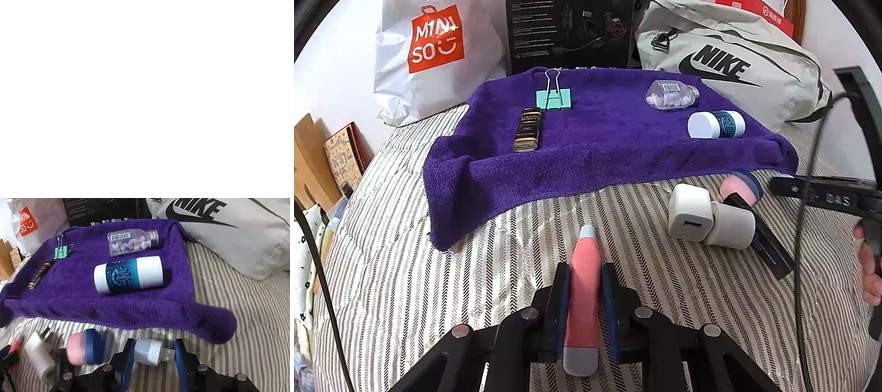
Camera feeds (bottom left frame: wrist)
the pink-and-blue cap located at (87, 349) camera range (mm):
105
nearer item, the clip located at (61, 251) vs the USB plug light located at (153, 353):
USB plug light
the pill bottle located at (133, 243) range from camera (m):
0.19
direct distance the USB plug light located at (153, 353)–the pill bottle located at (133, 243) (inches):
6
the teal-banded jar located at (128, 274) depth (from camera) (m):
0.13
